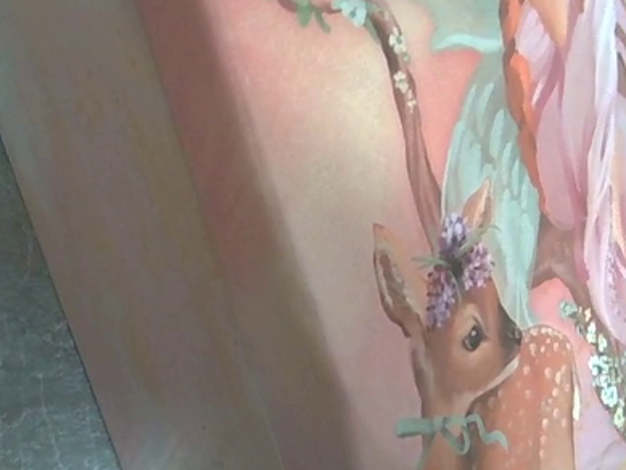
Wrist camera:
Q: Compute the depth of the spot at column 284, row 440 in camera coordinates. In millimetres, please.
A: 82 millimetres
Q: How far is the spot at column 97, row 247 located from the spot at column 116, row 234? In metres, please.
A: 0.010 metres
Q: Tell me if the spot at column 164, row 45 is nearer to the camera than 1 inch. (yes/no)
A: no
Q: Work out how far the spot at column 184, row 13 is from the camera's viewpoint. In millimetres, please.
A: 71 millimetres
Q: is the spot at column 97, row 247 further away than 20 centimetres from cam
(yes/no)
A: no
